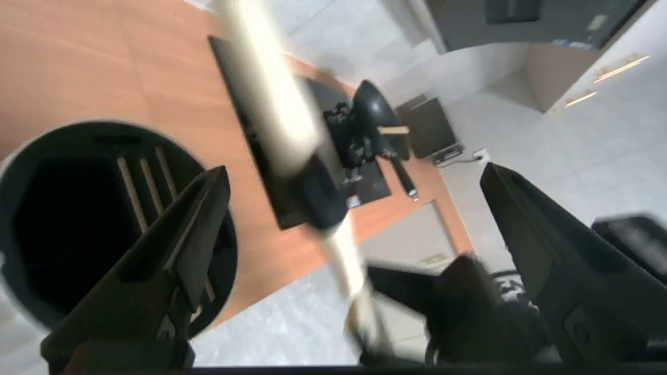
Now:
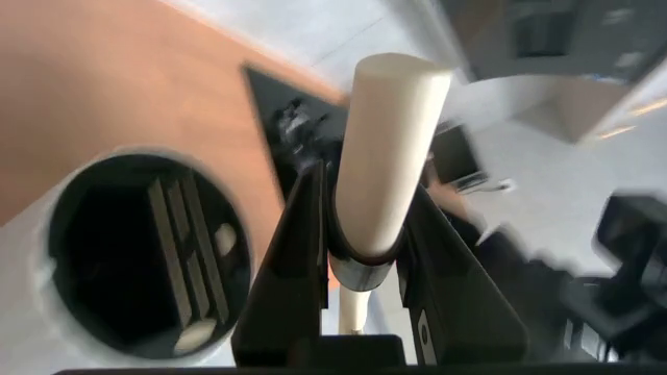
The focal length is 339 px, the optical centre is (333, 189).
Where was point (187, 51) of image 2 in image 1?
[147, 21]
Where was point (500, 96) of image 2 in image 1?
[472, 67]
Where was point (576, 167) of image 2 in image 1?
[546, 135]
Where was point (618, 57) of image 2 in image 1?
[590, 20]
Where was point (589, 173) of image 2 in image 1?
[558, 140]
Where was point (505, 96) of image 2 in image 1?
[477, 67]
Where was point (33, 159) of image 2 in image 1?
out of view
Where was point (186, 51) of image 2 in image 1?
[146, 21]
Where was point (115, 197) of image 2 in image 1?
[75, 166]
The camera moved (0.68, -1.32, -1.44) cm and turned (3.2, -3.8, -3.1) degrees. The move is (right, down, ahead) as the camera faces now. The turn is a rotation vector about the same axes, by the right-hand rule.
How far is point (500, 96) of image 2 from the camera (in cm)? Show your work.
Same point in image 1: (472, 67)
Lens distortion: small
Corrected for the turn = (472, 67) rotated by (-3.2, 3.8, 3.1) degrees = (502, 93)
Disparity in y = 93 - 96 = -3 px, too small to triangulate
Depth by eye: about 169.5 cm
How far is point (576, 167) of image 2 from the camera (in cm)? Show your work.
Same point in image 1: (546, 135)
Lens distortion: small
Corrected for the turn = (546, 135) rotated by (-3.2, 3.8, 3.1) degrees = (579, 165)
Disparity in x = 579 - 576 = 3 px, too small to triangulate
Depth by eye: about 198.5 cm
